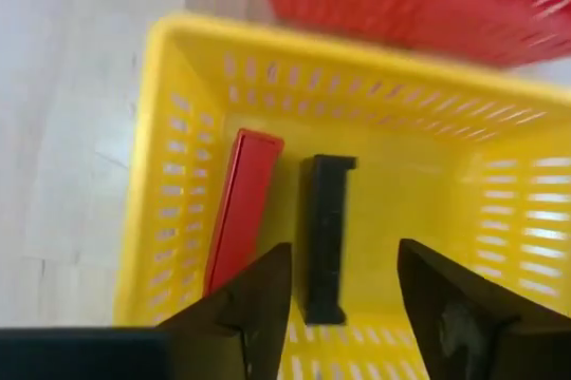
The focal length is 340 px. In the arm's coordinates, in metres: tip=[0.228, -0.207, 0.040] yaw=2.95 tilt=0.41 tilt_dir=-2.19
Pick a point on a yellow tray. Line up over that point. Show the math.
Yellow tray: pixel (527, 181)
Going straight down, the gripper lands at: (335, 245)
Offset right in the picture ≈ 0.081 m
Offset up in the picture ≈ 0.025 m
Picture right, in the arm's axes = (cos(yaw), sin(yaw)) = (cos(2.95), sin(2.95)) = (-0.982, 0.190)
Picture up, in the arm's axes = (-sin(yaw), cos(yaw)) = (-0.190, -0.982)
Move = offset right × picture right + offset up × picture up = 0.081 × (-0.982, 0.190) + 0.025 × (-0.190, -0.982) = (-0.084, -0.009) m
Goal = tip + move = (0.228, -0.207) + (-0.084, -0.009) = (0.144, -0.216) m
Distance to move = √((-0.084)² + (-0.009)²) = 0.084 m
Lined up before the move (within 0.02 m)? 0.084 ≥ 0.02, so no
